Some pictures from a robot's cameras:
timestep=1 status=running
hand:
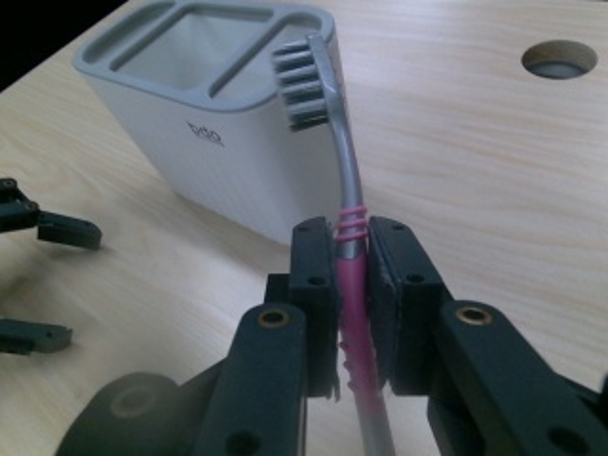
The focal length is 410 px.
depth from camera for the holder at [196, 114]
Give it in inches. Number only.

7.1

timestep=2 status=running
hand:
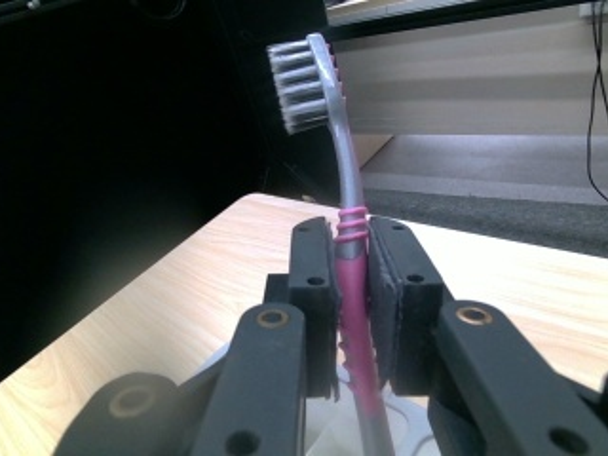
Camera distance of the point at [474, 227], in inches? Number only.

55.6

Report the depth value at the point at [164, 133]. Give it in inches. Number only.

46.3

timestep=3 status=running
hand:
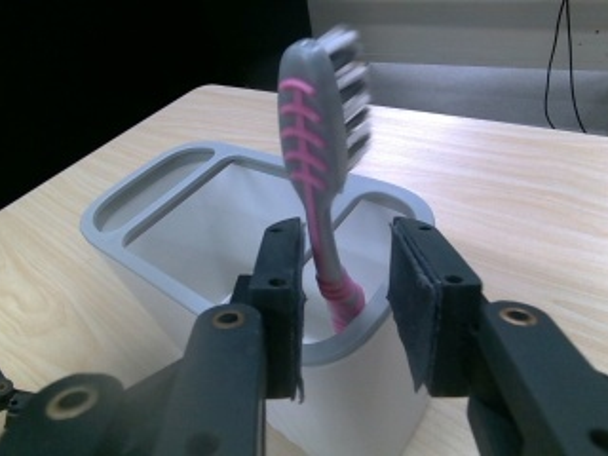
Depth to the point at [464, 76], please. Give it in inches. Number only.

68.8

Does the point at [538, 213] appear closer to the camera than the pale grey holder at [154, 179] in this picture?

nope

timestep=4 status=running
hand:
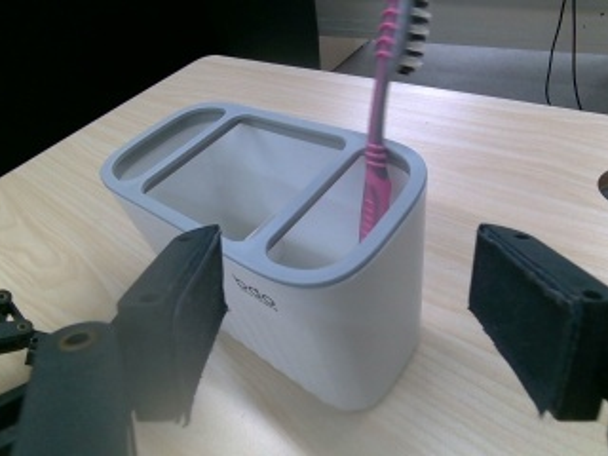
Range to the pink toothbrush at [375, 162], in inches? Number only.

6.4

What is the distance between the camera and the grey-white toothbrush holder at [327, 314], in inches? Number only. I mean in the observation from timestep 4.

5.4

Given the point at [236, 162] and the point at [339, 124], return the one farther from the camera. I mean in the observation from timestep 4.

point at [339, 124]

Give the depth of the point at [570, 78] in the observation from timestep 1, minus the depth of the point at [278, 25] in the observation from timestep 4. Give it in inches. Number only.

-43.7

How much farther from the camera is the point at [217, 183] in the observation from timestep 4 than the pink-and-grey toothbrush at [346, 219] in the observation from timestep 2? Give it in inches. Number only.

5.4

